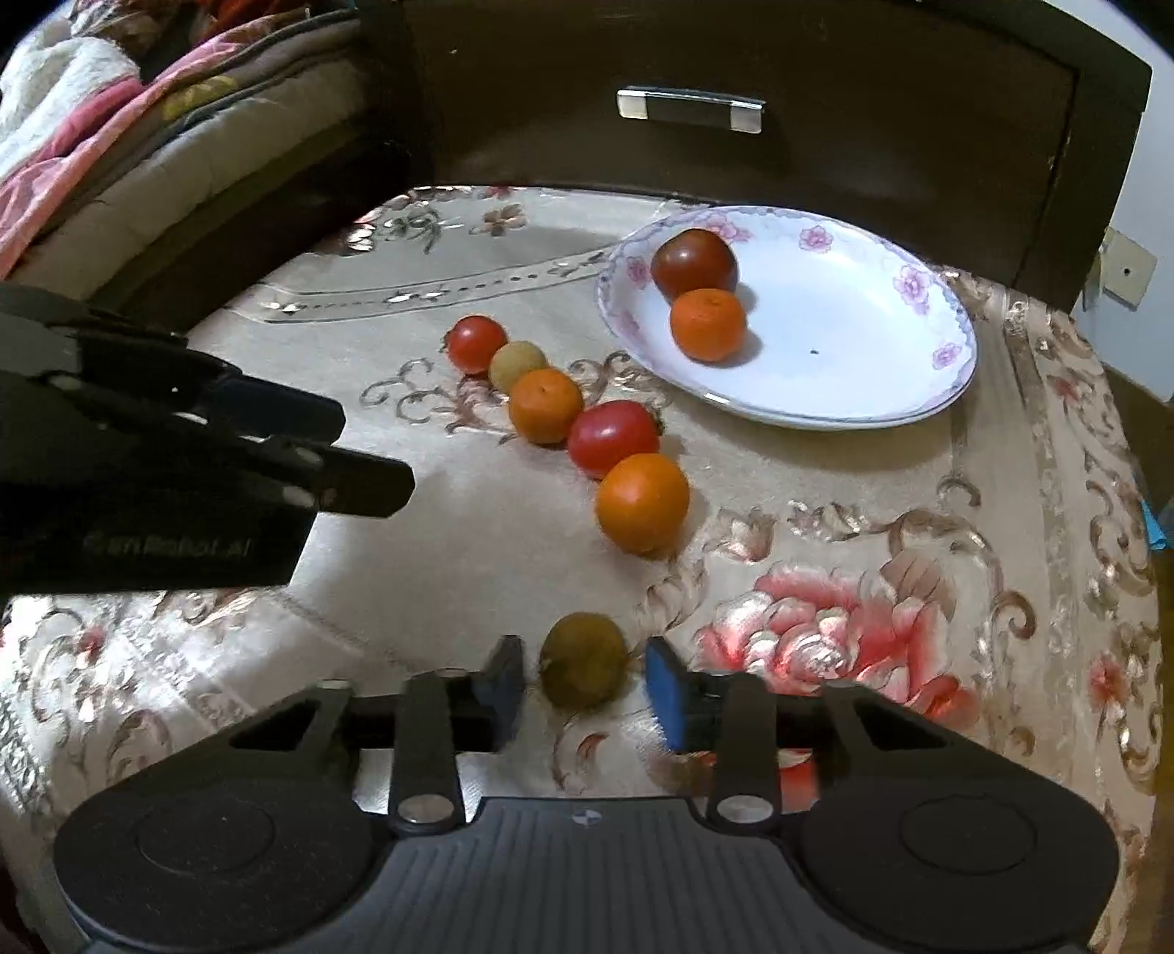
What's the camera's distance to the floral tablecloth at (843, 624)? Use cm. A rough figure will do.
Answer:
approx. 16 cm
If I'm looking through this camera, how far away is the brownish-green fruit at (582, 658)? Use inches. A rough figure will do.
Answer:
approx. 6 in
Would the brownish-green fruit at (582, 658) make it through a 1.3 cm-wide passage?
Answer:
no
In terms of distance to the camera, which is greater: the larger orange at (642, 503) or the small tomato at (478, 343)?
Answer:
the small tomato
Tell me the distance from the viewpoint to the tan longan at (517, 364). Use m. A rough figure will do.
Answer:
approx. 0.23 m
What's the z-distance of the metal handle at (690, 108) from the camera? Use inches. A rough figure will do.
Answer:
approx. 10 in
